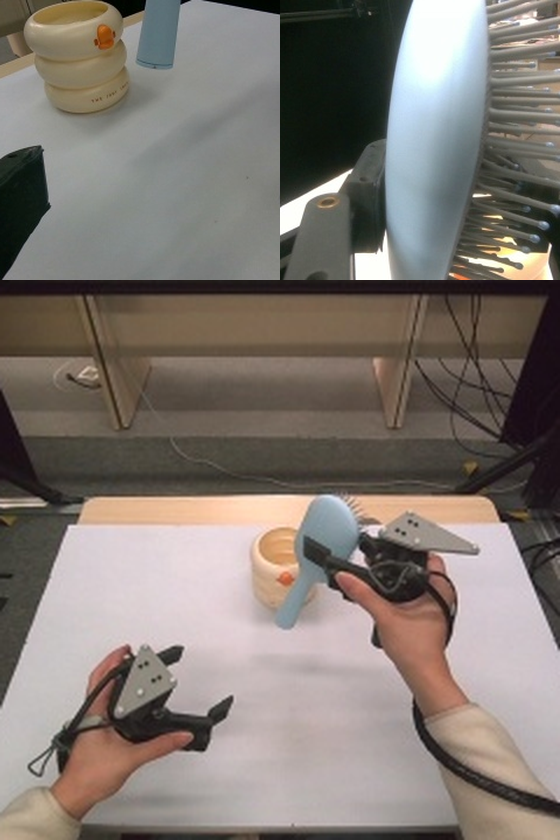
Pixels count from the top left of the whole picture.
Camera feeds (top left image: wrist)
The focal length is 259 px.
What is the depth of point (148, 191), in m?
0.22
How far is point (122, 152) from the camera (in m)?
0.26
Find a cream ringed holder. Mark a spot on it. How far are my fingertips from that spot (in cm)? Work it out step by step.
Where the fingertips would meet: pixel (165, 154), depth ≈ 11.4 cm
Cream ringed holder: pixel (77, 54), depth ≈ 24.9 cm
Ahead = object depth − fingertip depth = 24.9 − 11.4 = 13.5 cm
Right of the fingertips ≈ -7.3 cm
Down from the fingertips ≈ -8.9 cm
Distance = √(ahead² + right² + down²) = √(13.5² + (-7.3)² + (-8.9)²) = 17.7 cm
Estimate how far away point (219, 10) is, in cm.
53.7
